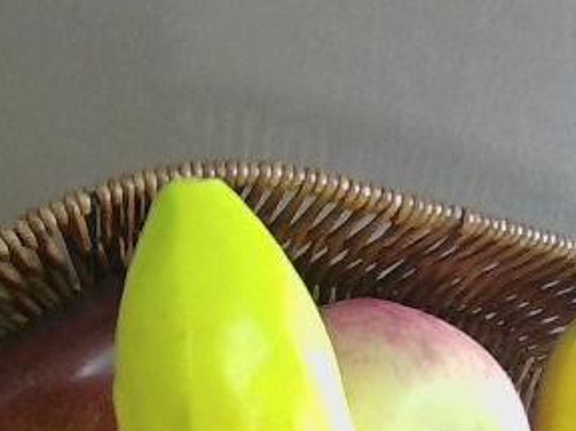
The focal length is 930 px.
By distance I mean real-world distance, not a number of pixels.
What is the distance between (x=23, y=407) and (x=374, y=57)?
18.5cm

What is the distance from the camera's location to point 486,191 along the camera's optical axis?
37.7cm

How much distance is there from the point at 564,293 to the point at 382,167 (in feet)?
0.260

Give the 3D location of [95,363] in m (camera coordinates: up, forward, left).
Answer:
(-0.041, 0.254, 0.054)

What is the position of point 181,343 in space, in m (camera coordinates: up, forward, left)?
(-0.025, 0.179, 0.021)

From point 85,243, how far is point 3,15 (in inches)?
3.43

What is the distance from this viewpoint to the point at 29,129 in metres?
0.307

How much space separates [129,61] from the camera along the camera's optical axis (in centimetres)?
31.7

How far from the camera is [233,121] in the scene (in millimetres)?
334

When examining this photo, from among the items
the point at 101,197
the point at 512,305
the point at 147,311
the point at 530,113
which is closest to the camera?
the point at 147,311

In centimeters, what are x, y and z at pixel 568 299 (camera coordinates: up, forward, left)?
(-2.9, 33.1, -9.6)

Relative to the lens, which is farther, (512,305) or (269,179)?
(512,305)

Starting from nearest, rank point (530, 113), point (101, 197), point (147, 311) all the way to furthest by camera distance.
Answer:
point (147, 311), point (101, 197), point (530, 113)

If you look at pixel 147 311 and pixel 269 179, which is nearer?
pixel 147 311

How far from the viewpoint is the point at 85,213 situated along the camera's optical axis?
26.6 centimetres

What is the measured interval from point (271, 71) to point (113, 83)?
0.059 metres

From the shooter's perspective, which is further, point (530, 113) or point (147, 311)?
point (530, 113)

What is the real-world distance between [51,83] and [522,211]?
0.194 metres

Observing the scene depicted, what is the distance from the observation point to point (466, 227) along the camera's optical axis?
0.301 metres

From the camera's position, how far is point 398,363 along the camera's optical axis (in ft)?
0.878

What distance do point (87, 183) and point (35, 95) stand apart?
0.114ft

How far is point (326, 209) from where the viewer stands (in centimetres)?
28.6

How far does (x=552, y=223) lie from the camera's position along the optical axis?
0.391 m
